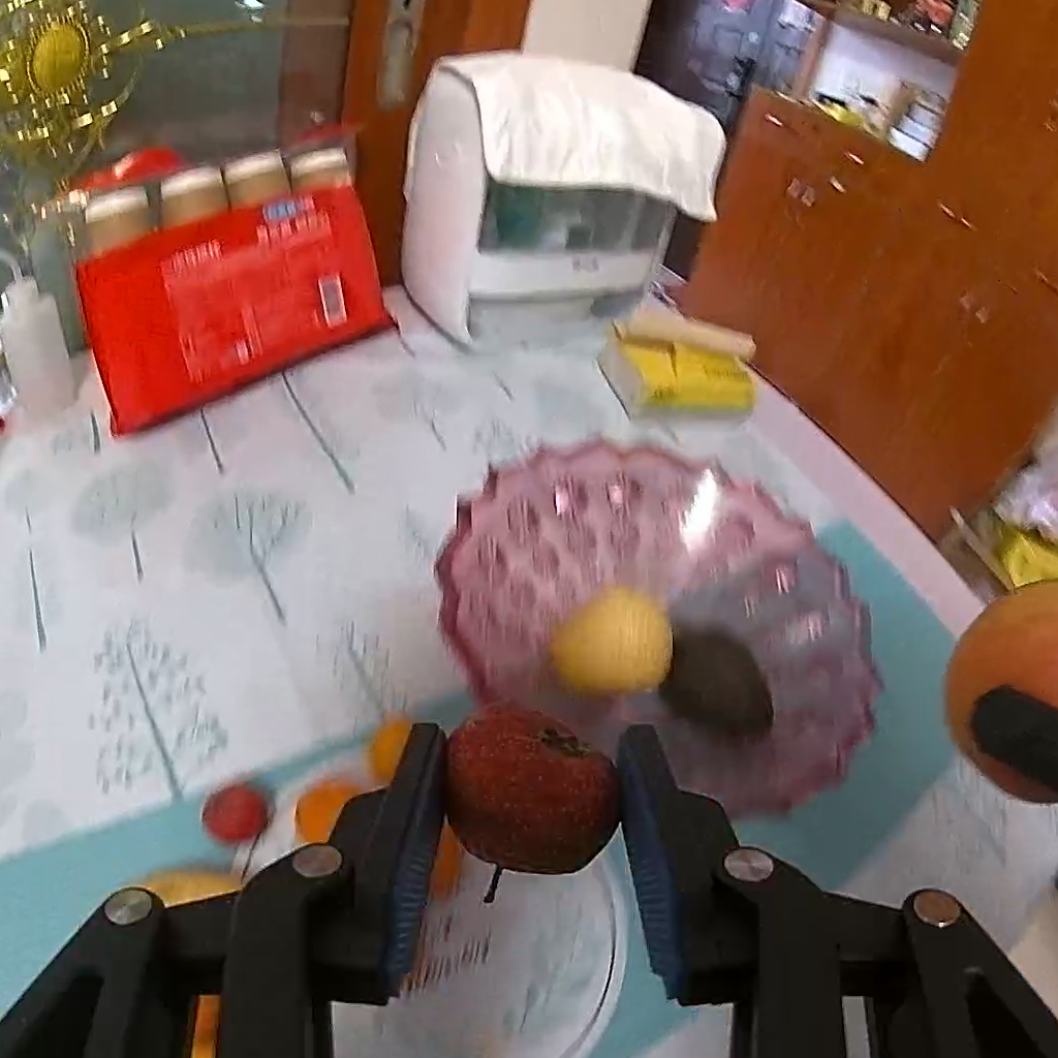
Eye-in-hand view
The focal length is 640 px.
### A tray lid slides in from the camera's right side. Which is hidden first: the smaller orange at (384, 734) or the yellow fruit at (615, 646)?
the yellow fruit

### To correct an aim that landed on the yellow fruit at (615, 646) when the smaller orange at (384, 734) was the target, which way in the image should it move, right or left?
left

### If a flash went off at the camera, which object would its light reach first, the smaller orange at (384, 734) or the small red fruit at (528, 795)?
the small red fruit

